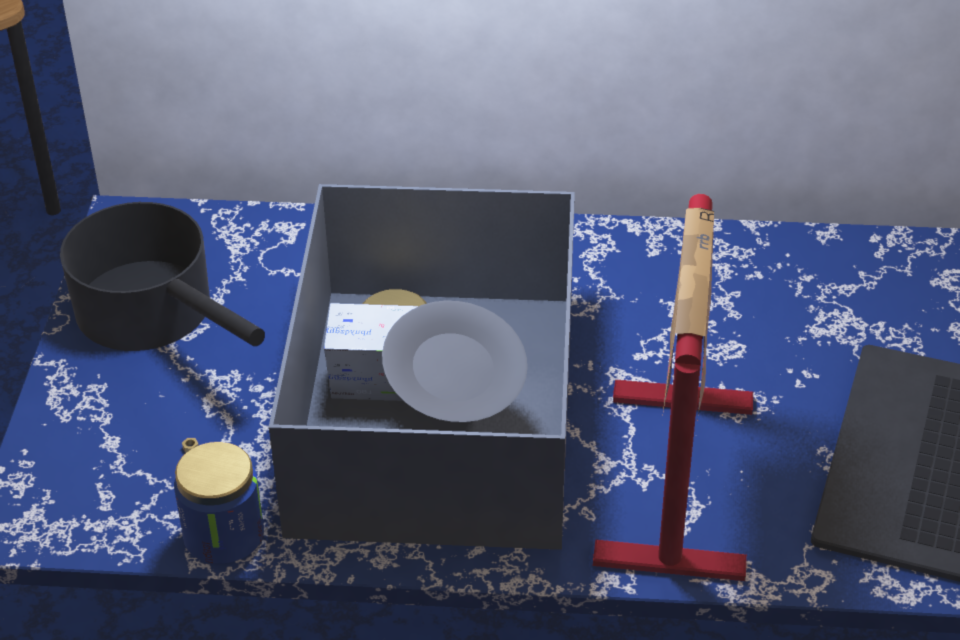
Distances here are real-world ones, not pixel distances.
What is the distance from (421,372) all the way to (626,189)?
20.93 inches

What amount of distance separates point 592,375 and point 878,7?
563 mm

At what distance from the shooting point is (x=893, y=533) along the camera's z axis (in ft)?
6.34

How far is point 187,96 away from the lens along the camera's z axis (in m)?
2.35

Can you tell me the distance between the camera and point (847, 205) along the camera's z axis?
2.39 m

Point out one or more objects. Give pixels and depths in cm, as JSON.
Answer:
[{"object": "pot", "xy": [137, 263], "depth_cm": 228.8}]

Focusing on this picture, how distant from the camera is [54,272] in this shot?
133.09 inches

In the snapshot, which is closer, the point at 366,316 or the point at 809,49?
the point at 366,316

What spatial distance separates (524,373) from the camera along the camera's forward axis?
199.2 centimetres

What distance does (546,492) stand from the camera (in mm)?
1878

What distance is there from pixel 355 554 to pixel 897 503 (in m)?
0.59

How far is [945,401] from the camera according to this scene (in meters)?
2.08

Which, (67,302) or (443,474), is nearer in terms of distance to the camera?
(443,474)

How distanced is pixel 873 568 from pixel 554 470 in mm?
360

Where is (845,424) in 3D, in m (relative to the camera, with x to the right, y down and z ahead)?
(0.413, 0.118, 2.055)

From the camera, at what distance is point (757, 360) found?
2151mm

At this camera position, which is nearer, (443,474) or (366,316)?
(443,474)

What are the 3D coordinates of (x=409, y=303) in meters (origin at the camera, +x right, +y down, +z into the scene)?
(-0.084, -0.020, 2.176)
